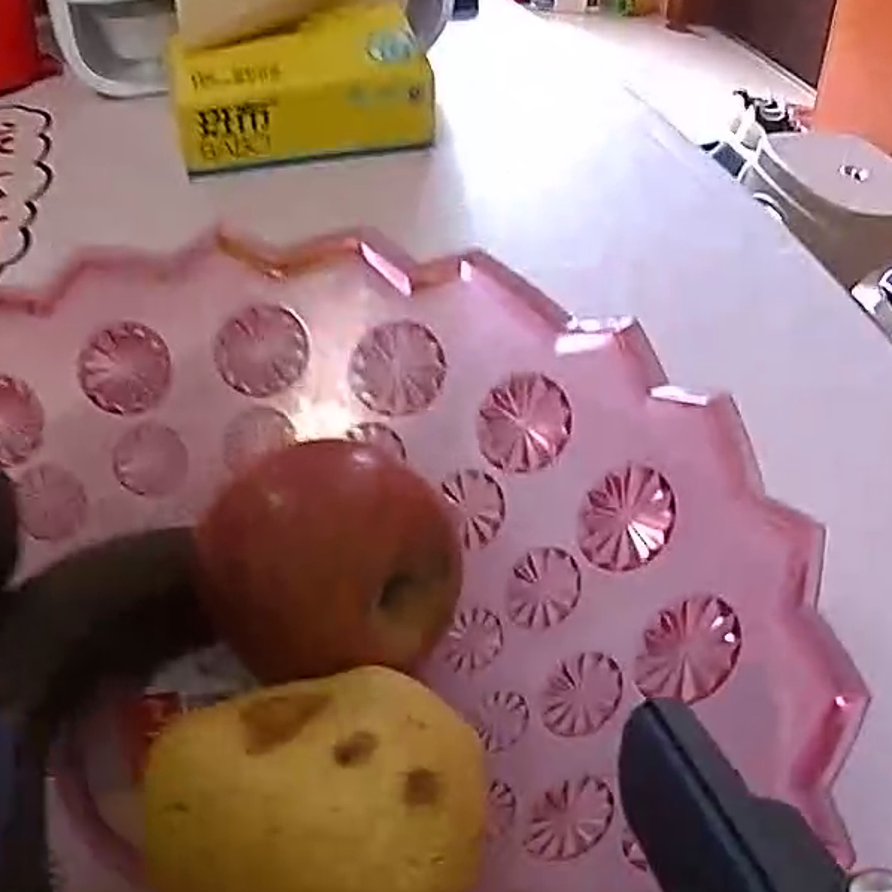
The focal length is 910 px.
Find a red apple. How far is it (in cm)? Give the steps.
Pixel: (324, 552)
Opposite edges: (195, 570), (458, 546)
Size in pixels = sqrt((458 - 195)^2 + (570 - 546)^2) = 264 px
Real size: about 6.5 cm
Depth = focal length * real size / size in pixels = 910 * 6.5 / 264 = 22.4 cm
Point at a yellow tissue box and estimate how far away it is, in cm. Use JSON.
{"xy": [340, 81], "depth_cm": 42.8}
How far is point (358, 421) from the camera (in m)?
0.277
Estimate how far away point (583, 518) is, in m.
0.239
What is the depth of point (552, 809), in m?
0.196
